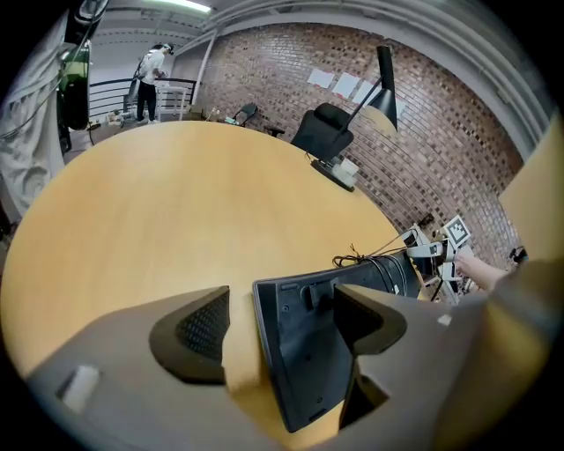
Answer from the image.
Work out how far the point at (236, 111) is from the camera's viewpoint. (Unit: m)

The camera is 2.018 m from the point at (236, 111).

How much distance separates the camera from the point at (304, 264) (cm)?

It's roughly 16.0 cm from the lens.

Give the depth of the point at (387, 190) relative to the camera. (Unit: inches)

47.1 in, roughly.

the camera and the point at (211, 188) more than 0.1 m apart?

Yes

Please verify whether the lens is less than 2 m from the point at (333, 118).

Yes

